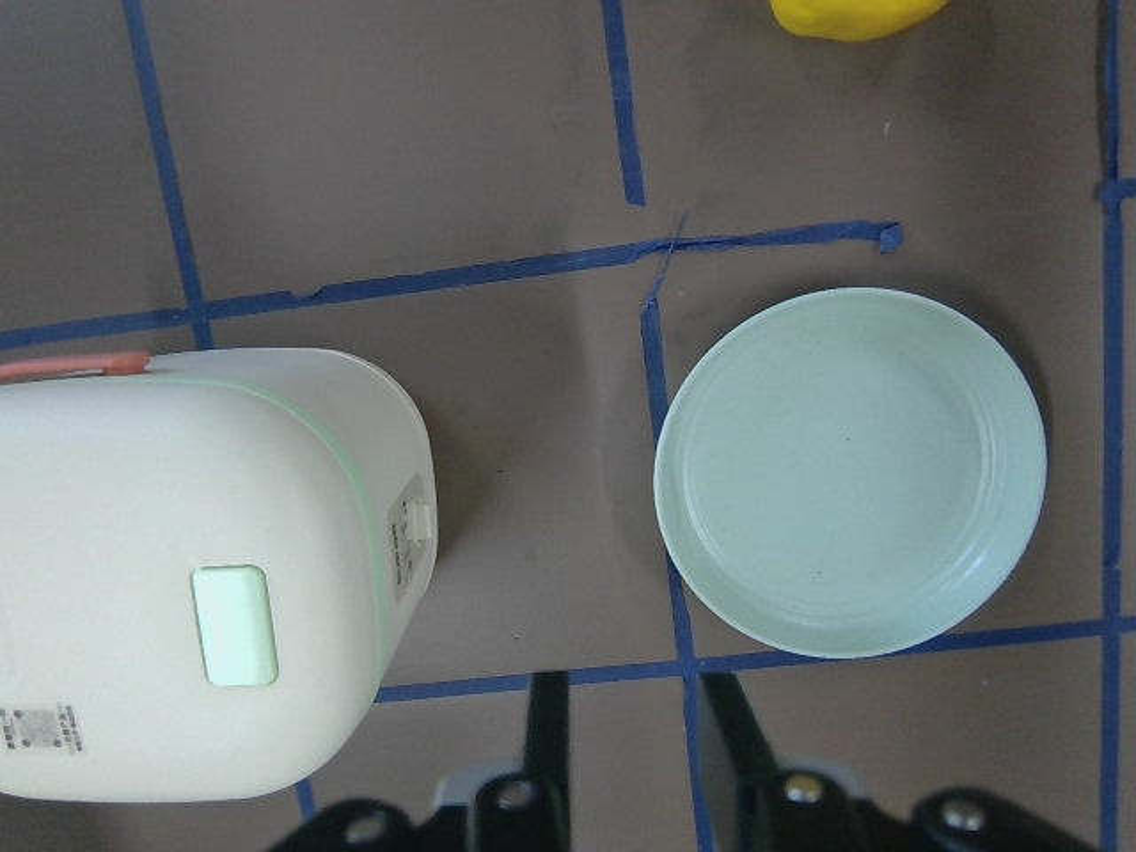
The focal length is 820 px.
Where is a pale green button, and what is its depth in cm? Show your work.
Pixel: (231, 593)
Endpoints: (227, 566), (243, 686)
Apparent span = √((243 - 227)² + (686 - 566)²) = 121 px
Actual span ≈ 4.4 cm
Depth = focal length · actual span / apparent span = 820 · 4.4 / 121 = 29.8 cm
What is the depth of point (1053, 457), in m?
0.442
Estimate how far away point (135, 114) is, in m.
0.427
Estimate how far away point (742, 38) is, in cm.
40.5
